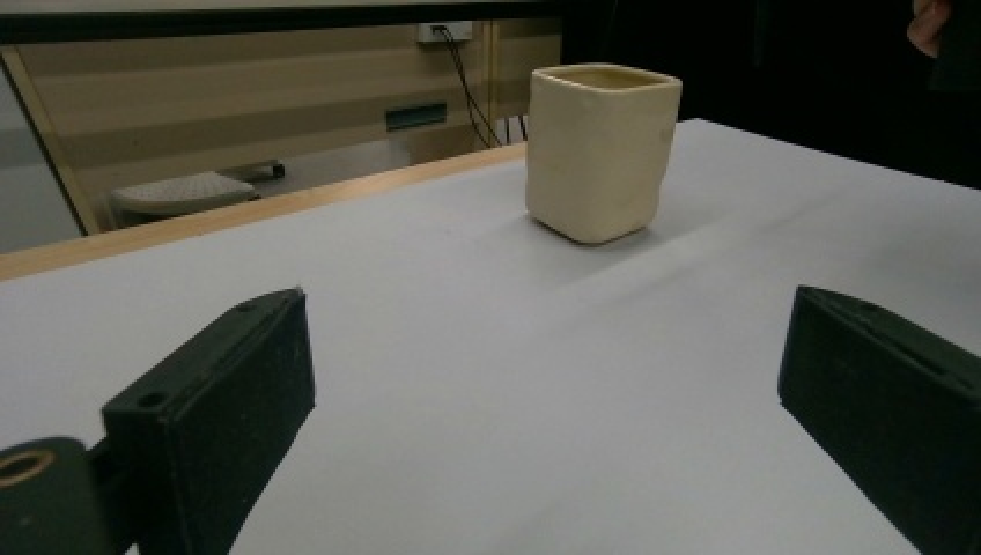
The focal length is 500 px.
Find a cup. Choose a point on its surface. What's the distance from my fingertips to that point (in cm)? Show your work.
Where the fingertips would meet: pixel (533, 311), depth ≈ 11.4 cm
Cup: pixel (605, 105), depth ≈ 29.9 cm
Forward = object depth - fingertip depth = 29.9 - 11.4 = 18.5 cm
Right of the fingertips ≈ 5.8 cm
Down from the fingertips ≈ -11.0 cm
Total distance = √(forward² + right² + down²) = √(18.5² + 5.8² + (-11.0)²) = 22.3 cm
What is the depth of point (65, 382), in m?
0.23
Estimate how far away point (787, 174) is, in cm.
49.0
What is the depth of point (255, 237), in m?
0.36
